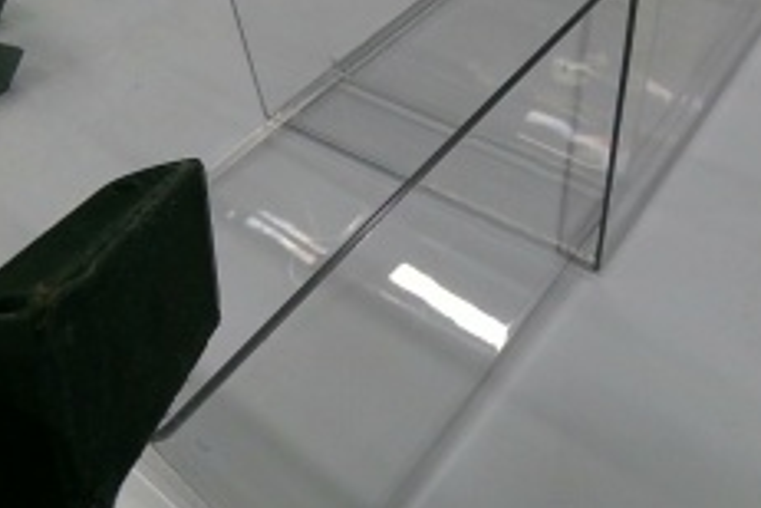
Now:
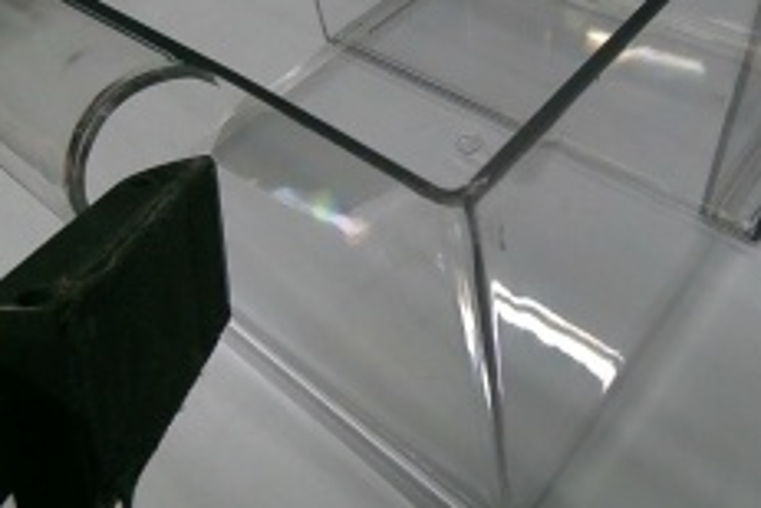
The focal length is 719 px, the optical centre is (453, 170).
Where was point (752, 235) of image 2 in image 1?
[594, 266]
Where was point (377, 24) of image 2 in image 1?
[306, 105]
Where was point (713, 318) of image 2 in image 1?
[563, 327]
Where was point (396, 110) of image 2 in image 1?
[323, 175]
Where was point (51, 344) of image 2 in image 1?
on the gripper
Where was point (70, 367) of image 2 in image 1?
on the gripper
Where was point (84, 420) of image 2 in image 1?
on the gripper
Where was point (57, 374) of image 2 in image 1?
on the gripper
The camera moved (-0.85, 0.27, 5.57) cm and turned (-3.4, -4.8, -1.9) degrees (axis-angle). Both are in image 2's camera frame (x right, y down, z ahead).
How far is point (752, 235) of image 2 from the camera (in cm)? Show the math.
Same point in image 1: (594, 266)
Lens distortion: small
Without the rotation = (594, 266) rotated by (3.4, 4.8, 1.9) degrees = (654, 230)
Parallax in x = 654 − 752 = -98 px
Pixels from centre = 654 − 453 = 201 px
Depth = (focal length × move right − pixels from centre × move ahead) / parallax = (719 × (-0.85) − 201 × 5.57) / (-98) = (-611.15 − 1119.57) / (-98) = -1730.72 / (-98) = 17.7 cm
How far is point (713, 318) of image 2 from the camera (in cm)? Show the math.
Same point in image 1: (563, 327)
Lens distortion: small
Without the rotation = (563, 327) rotated by (3.4, 4.8, 1.9) degrees = (619, 290)
Parallax in x = 619 − 713 = -94 px
Pixels from centre = 619 − 453 = 166 px
Depth = (focal length × move right − pixels from centre × move ahead) / parallax = (719 × (-0.85) − 166 × 5.57) / (-94) = (-611.15 − 924.62) / (-94) = -1535.77 / (-94) = 16.3 cm
